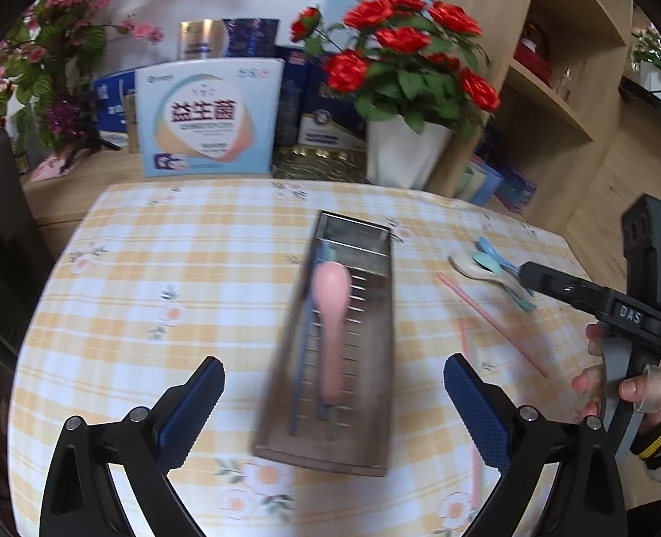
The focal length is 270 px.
- point [377, 307] depth (from camera): 0.293 meters
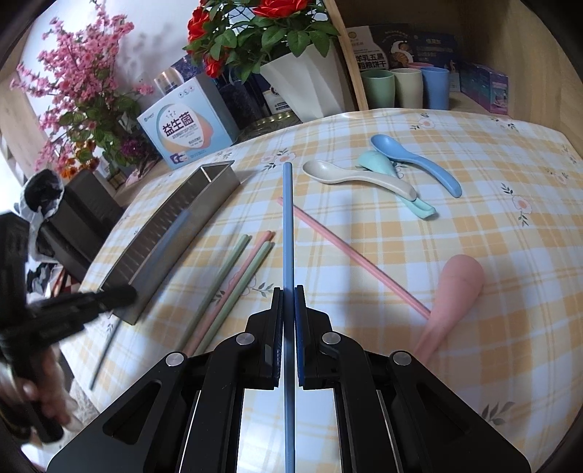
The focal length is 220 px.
- point [327, 186] depth (from camera): 0.270 meters
